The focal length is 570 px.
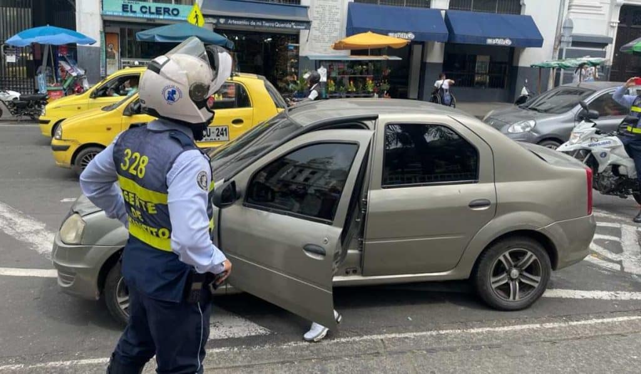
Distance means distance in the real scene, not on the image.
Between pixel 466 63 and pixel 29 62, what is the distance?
1568 cm

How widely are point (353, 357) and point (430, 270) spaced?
0.92 m

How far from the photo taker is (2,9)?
18219 mm

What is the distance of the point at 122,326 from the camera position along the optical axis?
4039 mm

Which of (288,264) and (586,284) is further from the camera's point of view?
(586,284)

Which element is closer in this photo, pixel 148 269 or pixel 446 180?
pixel 148 269

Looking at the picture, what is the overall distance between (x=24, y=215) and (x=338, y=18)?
15191mm

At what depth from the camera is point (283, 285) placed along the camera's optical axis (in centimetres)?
357

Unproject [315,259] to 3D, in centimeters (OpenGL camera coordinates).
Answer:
(-3, -44, -346)

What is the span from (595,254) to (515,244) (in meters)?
2.18

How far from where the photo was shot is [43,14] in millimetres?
19266

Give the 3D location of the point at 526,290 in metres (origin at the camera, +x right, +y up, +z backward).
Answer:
(1.62, -0.81, -4.46)

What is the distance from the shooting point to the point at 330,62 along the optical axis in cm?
1355

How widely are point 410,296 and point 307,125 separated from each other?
5.77 ft

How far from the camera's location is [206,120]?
2.49 m

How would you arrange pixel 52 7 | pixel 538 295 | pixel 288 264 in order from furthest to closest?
pixel 52 7 → pixel 538 295 → pixel 288 264

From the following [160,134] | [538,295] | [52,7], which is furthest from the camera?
[52,7]

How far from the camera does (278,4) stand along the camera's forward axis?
19.1m

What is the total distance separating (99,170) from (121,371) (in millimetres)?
949

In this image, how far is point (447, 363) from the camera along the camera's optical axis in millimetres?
3691

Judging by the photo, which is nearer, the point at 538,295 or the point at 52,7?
the point at 538,295

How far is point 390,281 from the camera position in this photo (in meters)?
4.15

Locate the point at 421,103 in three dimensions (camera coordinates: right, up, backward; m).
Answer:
(0.85, 0.70, -4.77)
